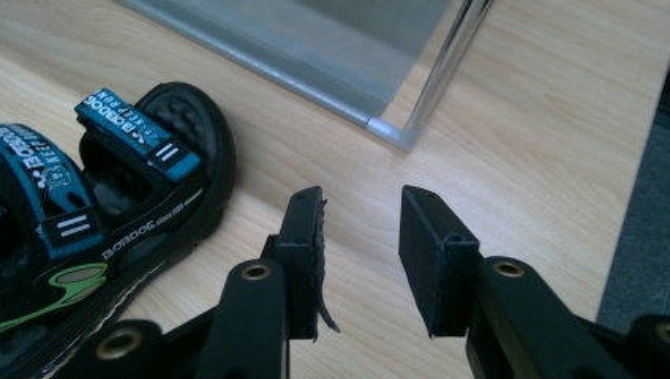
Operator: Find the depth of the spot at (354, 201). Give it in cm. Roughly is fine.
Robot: around 23 cm
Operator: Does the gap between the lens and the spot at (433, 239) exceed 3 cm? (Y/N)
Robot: Y
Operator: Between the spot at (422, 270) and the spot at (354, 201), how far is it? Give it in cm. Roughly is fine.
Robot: around 15 cm
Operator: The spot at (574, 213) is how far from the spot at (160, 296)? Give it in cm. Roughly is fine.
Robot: around 27 cm
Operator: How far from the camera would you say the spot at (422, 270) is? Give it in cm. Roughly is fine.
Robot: around 8 cm
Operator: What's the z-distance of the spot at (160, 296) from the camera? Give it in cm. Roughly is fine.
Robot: around 20 cm
